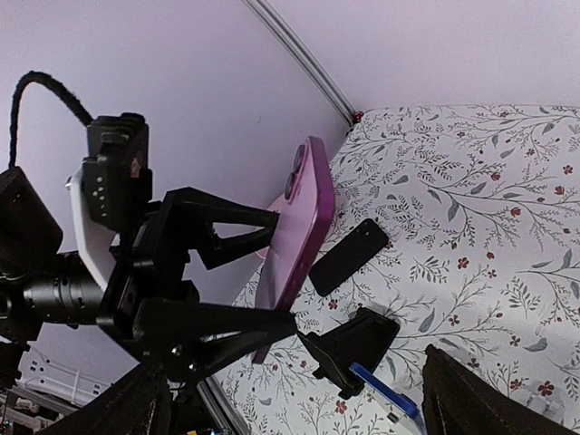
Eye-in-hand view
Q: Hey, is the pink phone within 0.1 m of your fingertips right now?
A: yep
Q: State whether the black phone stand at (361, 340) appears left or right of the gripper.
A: right
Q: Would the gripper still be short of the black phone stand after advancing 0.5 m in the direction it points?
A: nope
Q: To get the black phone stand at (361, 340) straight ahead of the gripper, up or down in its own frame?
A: down
